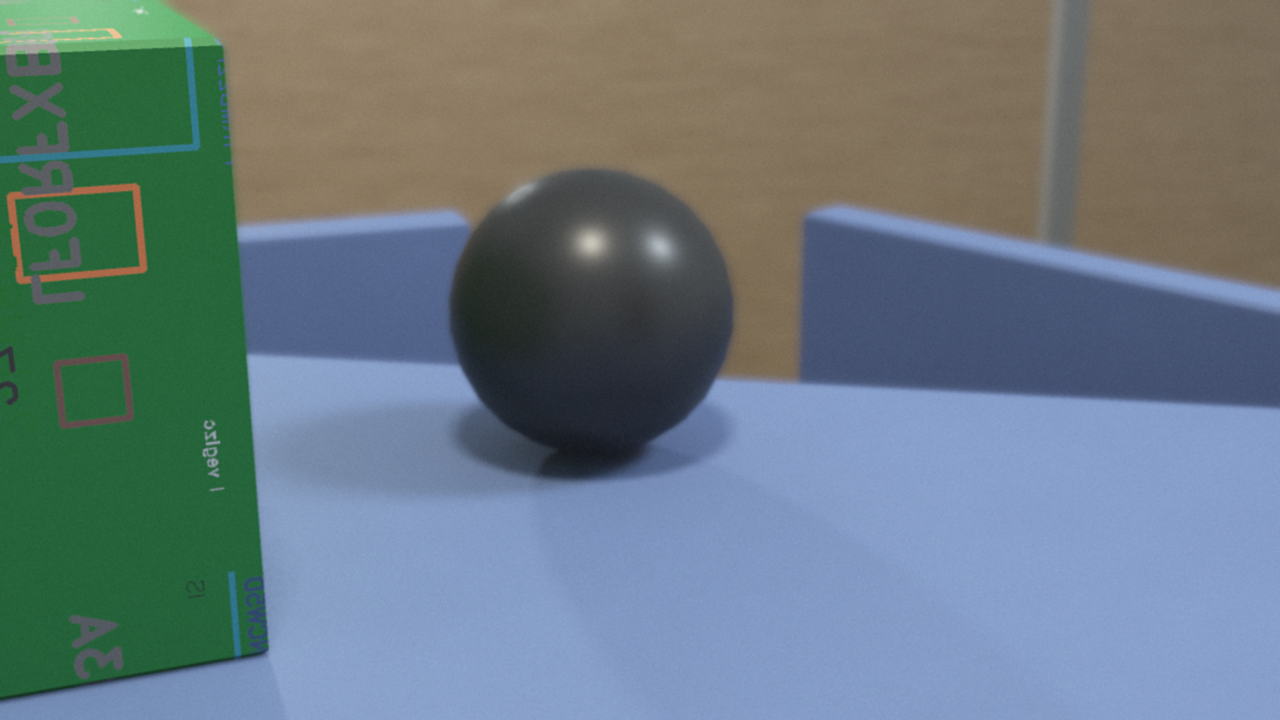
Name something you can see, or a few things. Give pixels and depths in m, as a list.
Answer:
- ball (591, 310): 0.229 m

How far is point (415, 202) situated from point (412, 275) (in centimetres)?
385.0

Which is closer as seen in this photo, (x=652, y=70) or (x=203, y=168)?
(x=203, y=168)

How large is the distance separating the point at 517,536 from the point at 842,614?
4.7 cm

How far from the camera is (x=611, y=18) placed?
4147 mm

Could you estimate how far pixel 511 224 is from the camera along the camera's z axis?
23.6 cm

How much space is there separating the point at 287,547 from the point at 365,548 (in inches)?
0.41

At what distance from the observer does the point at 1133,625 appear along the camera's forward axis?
0.196 m

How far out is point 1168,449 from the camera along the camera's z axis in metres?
0.254

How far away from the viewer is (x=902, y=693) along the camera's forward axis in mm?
181

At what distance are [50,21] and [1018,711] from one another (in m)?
0.130

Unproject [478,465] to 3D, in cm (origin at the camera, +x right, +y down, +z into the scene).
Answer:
(-2.4, 1.6, 24.8)

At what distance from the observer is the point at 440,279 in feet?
1.360

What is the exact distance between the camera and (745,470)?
246 millimetres

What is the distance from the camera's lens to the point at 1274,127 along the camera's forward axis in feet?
14.716

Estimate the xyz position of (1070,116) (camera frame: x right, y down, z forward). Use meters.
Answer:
(0.595, -0.337, 2.304)

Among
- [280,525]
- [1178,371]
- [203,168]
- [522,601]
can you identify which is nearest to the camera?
[203,168]
